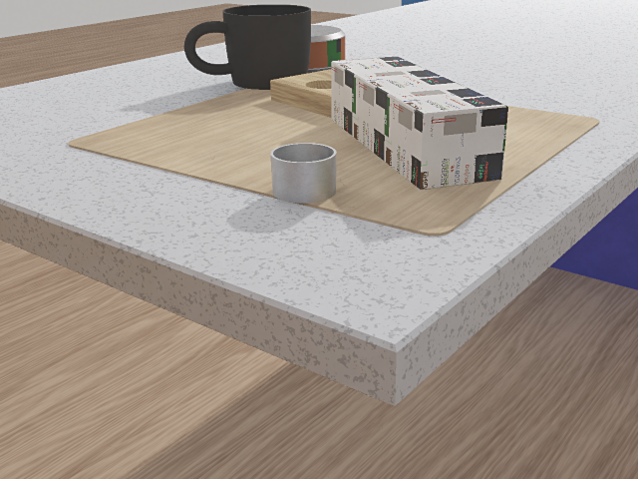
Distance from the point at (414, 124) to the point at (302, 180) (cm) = 7.3
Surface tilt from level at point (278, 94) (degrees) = 90
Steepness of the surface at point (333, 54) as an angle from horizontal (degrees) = 90
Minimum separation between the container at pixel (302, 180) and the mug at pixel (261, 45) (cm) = 24.0
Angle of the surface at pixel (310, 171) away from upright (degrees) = 0
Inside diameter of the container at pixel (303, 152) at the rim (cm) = 3.4
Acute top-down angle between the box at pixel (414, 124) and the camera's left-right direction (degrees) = 73
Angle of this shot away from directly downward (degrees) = 66
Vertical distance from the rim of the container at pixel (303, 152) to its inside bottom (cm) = 1.8
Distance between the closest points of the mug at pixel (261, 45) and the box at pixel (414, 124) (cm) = 11.2
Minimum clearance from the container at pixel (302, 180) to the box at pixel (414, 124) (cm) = 4.4
